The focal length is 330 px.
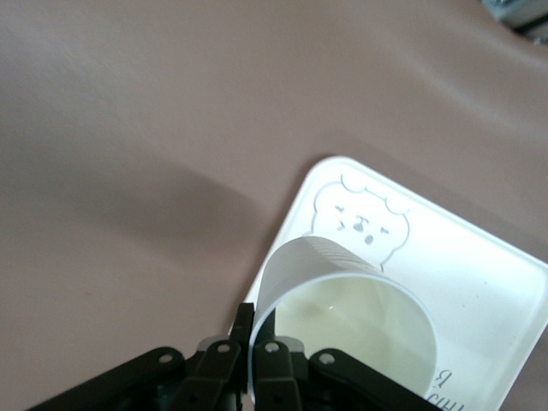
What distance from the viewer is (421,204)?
12.56 inches

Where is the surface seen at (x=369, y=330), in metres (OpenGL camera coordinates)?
(0.050, -0.065, -0.178)

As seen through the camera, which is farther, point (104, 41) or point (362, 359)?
point (104, 41)

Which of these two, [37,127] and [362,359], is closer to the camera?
[362,359]

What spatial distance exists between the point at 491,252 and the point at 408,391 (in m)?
0.302

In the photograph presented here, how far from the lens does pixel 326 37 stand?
0.289m

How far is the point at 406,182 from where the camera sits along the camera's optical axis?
31.7 centimetres

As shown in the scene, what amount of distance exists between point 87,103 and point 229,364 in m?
0.253

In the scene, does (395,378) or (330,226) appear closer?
(395,378)

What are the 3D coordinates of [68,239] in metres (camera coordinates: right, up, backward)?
(-0.179, -0.026, -0.283)

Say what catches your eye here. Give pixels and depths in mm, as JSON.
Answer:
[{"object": "tray", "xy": [479, 292], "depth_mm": 343}, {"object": "cup", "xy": [342, 325], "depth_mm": 197}]

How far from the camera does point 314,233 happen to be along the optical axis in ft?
1.011

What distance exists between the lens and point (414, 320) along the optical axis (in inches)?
5.64

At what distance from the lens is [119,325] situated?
0.299 meters

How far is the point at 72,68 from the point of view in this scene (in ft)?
0.870

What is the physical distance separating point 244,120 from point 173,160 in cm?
7.1

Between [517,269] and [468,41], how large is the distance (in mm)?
234

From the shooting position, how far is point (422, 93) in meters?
0.307
